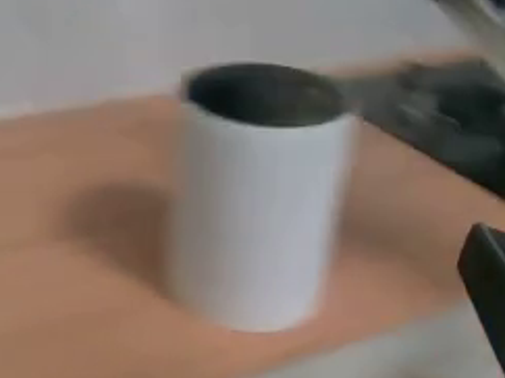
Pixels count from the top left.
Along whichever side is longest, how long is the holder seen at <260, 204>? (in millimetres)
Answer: 235
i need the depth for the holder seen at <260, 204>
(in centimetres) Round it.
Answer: 53
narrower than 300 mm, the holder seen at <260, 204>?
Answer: yes
